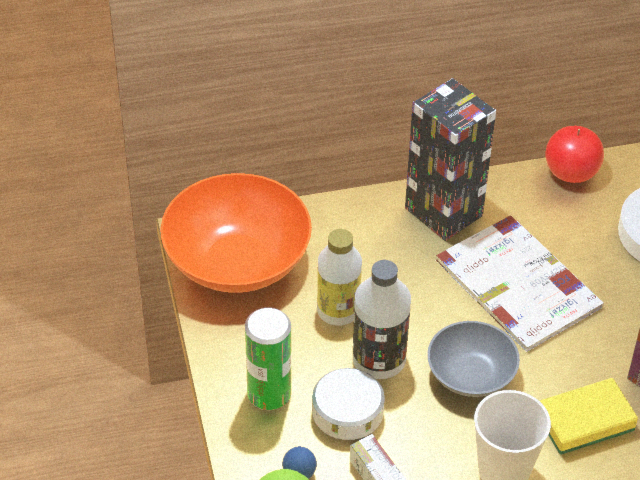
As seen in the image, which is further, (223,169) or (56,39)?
(56,39)

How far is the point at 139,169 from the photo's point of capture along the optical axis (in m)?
2.464

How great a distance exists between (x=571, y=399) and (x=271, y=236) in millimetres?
449

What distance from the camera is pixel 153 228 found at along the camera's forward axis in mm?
2567

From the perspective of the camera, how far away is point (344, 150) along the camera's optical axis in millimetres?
2534

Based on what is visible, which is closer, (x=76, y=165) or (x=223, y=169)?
(x=223, y=169)

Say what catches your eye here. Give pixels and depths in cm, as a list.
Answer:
- cup (509,431): 187.2 cm
- bottle (338,278): 195.3 cm

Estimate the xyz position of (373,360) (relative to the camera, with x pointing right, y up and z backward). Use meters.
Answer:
(0.064, -0.143, -1.939)

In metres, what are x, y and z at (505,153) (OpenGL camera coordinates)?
(0.299, 0.139, -2.623)

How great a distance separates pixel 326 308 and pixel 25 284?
1.152 meters

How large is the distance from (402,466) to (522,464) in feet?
0.493

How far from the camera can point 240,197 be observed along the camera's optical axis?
2120 millimetres

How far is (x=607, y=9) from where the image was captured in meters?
2.438

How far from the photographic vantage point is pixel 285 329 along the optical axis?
184.2 centimetres

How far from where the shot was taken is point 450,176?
202.6 cm

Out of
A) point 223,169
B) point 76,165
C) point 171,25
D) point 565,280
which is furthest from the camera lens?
point 76,165

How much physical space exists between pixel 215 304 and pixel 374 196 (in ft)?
0.910

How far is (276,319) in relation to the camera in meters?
1.852
